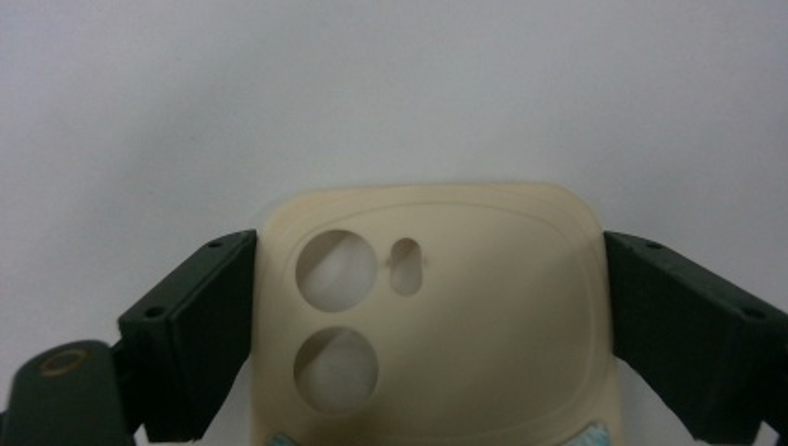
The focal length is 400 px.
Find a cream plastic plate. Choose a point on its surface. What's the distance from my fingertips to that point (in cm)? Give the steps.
Where the fingertips would meet: pixel (427, 249), depth: about 11.4 cm
Cream plastic plate: pixel (430, 342), depth: about 8.4 cm
Forward = object depth - fingertip depth = 8.4 - 11.4 = -3.0 cm
Right of the fingertips: about -0.2 cm
Down from the fingertips: about 1.7 cm
Distance = sqrt(forward^2 + right^2 + down^2) = sqrt((-3.0)^2 + (-0.2)^2 + 1.7^2) = 3.5 cm
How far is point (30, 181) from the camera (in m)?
0.11
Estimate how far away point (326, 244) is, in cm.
8.9
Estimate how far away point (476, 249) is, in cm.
8.6
